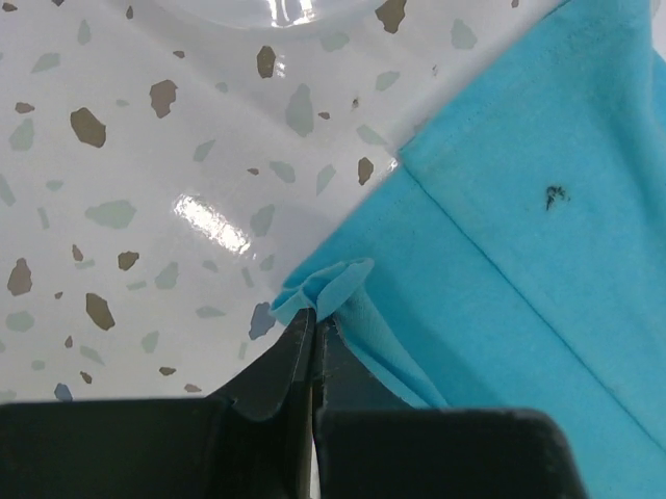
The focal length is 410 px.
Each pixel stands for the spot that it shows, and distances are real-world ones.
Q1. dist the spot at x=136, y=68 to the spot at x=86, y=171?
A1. Looks like 2.1 inches.

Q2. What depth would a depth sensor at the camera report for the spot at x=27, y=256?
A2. The camera is 8.0 inches from the spot at x=27, y=256.

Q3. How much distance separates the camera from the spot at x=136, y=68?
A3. The depth is 7.2 inches.

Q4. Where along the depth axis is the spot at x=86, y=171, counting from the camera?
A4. 7.6 inches from the camera.

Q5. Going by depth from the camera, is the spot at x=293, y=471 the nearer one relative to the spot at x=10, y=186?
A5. Yep

